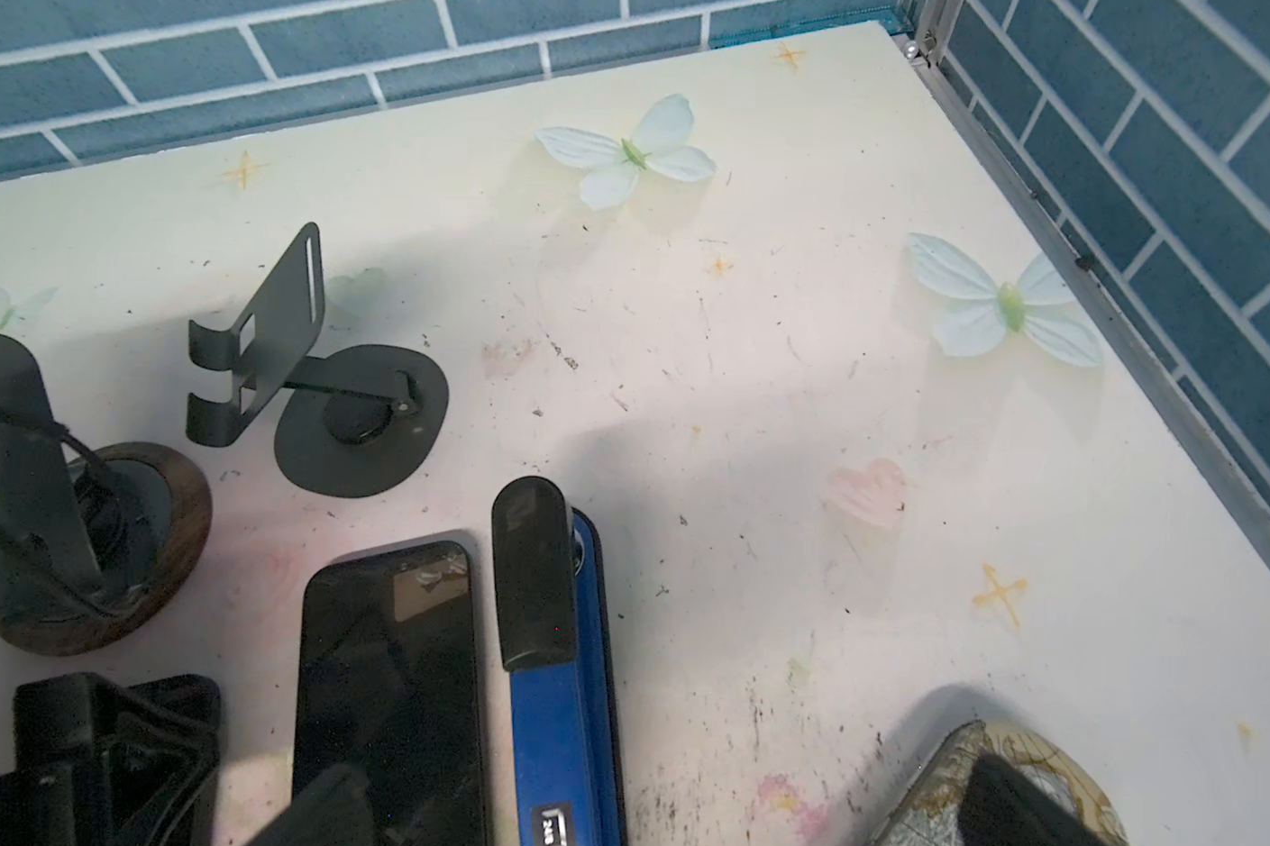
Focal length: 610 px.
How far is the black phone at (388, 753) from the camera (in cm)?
23.7
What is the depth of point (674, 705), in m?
0.247
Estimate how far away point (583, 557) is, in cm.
26.6
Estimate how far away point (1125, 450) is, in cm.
29.7
